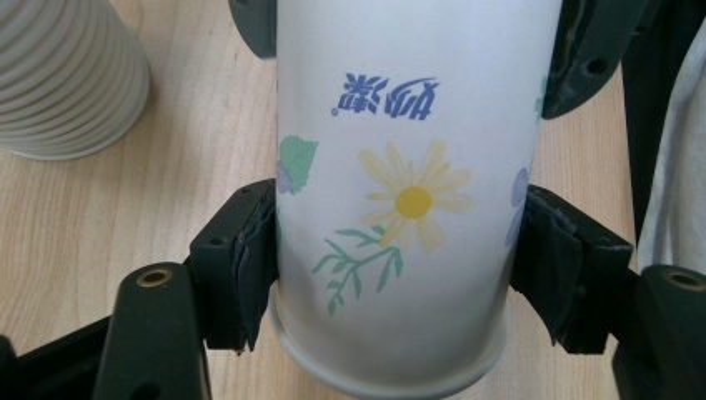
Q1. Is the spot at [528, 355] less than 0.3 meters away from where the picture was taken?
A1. Yes.

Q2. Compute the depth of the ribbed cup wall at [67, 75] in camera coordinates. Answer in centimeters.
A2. 11.9 centimeters.

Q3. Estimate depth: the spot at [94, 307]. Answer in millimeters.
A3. 143 millimeters.

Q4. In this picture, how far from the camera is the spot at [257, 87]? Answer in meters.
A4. 0.172 meters.

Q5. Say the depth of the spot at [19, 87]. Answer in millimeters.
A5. 109 millimeters.

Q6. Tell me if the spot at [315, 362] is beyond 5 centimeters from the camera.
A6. Yes.

